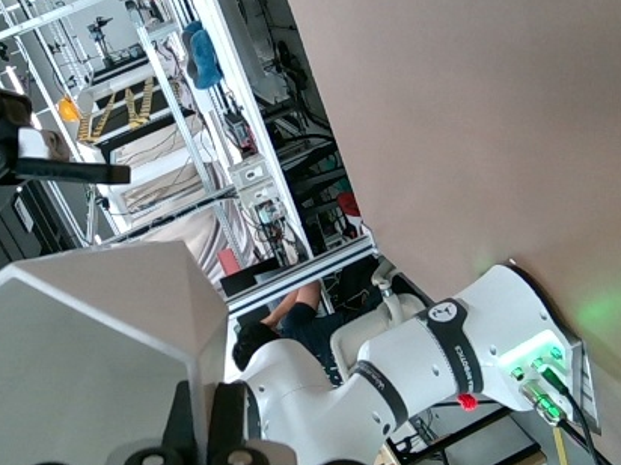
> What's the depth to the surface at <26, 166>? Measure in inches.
9.6 in
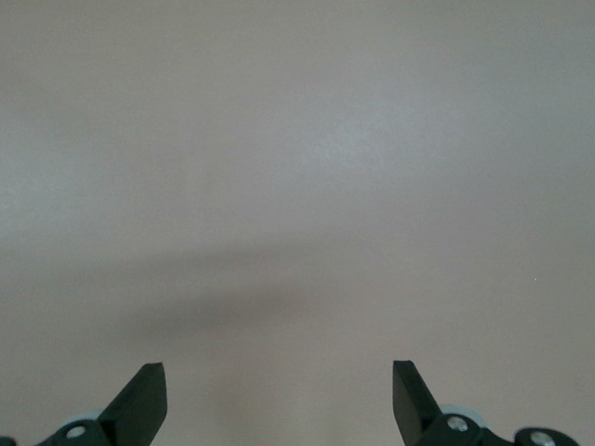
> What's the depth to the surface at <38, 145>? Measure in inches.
25.2 in
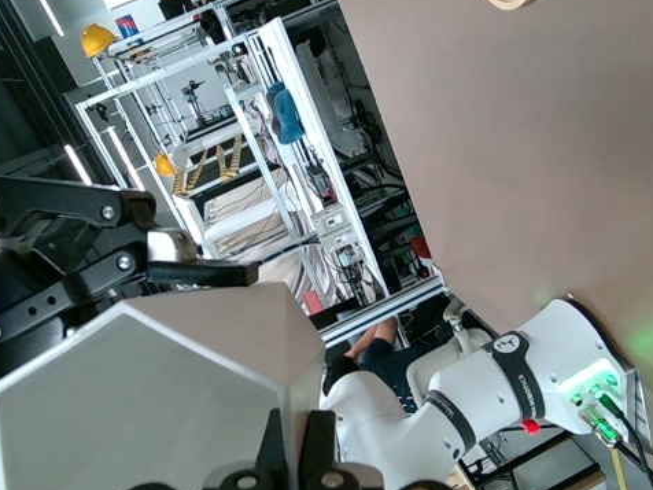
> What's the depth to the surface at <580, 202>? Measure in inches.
25.7 in
